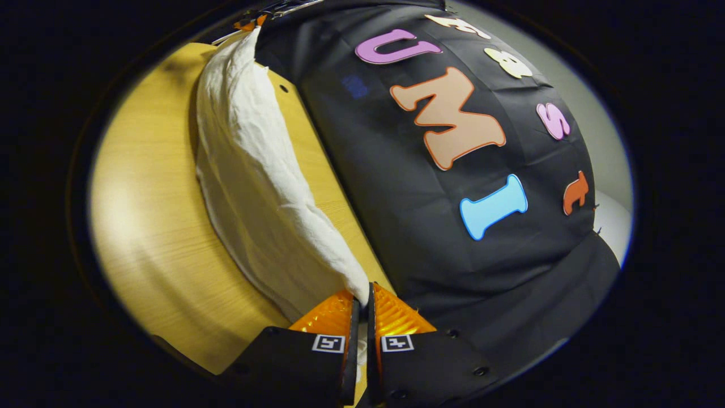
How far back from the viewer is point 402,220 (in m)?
0.64

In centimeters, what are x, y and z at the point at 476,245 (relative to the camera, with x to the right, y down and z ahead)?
(43.1, 15.8, 58.7)

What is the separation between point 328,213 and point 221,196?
39.0 centimetres

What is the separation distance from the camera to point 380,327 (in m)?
0.07

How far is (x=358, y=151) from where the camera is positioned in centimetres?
65.0

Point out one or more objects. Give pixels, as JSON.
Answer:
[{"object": "trousers", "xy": [249, 169]}]

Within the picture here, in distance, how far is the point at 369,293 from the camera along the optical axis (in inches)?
4.31

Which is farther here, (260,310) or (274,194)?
(260,310)

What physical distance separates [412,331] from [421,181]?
1.928 ft

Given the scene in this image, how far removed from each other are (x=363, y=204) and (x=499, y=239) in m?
0.57

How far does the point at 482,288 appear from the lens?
2.039ft

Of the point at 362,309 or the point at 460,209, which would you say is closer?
the point at 362,309

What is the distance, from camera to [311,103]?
0.65m

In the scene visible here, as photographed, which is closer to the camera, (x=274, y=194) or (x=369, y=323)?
(x=369, y=323)

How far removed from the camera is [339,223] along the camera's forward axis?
0.57 m

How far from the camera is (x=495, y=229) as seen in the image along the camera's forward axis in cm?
55.6

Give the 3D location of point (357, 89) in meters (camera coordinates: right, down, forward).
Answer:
(-0.026, -0.529, 0.568)

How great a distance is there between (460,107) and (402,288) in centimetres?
82.2
